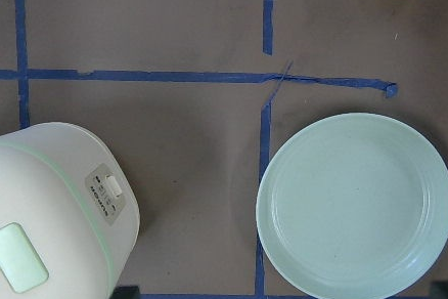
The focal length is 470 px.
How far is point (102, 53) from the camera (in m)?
0.474
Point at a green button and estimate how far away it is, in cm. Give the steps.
Position in the image: (13, 252)
Edge pixels: (0, 229), (33, 286)
Span in the image = sqrt((33 - 0)**2 + (286 - 229)**2) = 66 px
Physical span ~ 4.4 cm
Distance from the camera = focal length * physical span / span in the image = 470 * 4.4 / 66 = 31.3 cm
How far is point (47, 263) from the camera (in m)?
0.314
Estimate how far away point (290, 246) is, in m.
0.494
